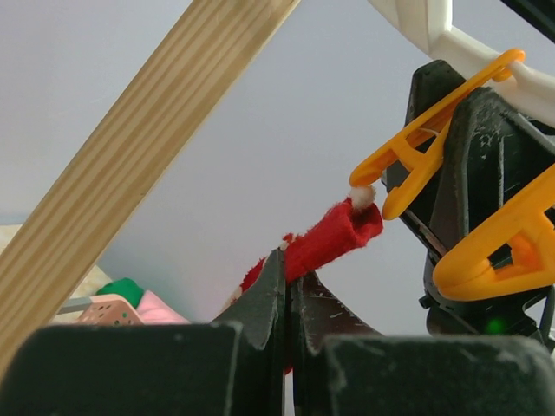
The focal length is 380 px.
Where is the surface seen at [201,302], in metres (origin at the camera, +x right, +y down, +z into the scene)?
(-0.159, 0.199, 0.791)

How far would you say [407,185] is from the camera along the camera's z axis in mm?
156

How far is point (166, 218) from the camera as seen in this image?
79.8 centimetres

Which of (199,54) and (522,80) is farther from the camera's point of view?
(199,54)

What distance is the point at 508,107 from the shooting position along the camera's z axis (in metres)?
0.139

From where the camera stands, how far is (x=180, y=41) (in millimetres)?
222

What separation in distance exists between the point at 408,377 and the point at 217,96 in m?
0.221

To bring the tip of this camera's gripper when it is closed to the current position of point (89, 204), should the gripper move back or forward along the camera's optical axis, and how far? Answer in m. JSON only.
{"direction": "forward", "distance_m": 0.084}

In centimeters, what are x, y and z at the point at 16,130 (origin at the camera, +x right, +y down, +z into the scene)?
(-35.4, -10.5, 51.3)

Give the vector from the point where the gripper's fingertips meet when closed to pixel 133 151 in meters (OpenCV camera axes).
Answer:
(-0.092, -0.054, 0.081)

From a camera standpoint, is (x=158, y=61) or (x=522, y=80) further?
(x=158, y=61)

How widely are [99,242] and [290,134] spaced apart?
589 millimetres

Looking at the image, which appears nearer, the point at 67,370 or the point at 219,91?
the point at 67,370

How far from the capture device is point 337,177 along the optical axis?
77.6 cm

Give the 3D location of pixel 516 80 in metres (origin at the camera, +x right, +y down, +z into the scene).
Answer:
(0.094, -0.050, 0.143)

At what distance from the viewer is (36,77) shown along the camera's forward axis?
1.571 ft

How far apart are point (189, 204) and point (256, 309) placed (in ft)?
2.406

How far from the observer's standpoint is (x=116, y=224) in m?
0.237

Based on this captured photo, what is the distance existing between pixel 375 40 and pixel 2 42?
0.640 metres

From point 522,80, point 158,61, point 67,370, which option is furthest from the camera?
point 158,61

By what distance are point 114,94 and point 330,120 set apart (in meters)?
0.411

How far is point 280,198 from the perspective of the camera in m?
0.784

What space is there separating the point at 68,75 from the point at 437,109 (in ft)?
1.745

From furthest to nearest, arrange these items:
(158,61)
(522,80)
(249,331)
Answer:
(158,61) > (522,80) > (249,331)

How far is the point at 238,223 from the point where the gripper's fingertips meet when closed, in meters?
0.645

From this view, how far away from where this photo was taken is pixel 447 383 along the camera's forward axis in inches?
1.17

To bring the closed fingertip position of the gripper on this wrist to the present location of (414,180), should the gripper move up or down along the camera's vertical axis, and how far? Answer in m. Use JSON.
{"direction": "up", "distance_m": 0.031}
